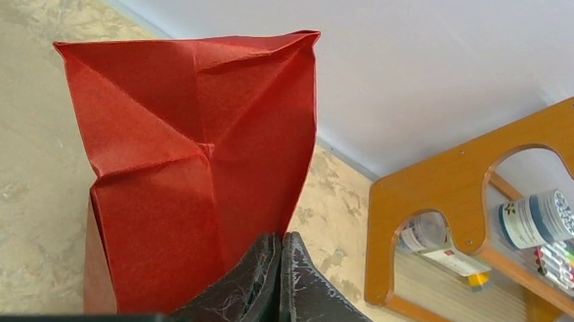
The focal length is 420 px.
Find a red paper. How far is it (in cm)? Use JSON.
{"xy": [195, 107], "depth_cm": 13.9}
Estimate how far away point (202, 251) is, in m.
0.15
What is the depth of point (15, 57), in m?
0.37
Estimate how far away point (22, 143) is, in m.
0.35
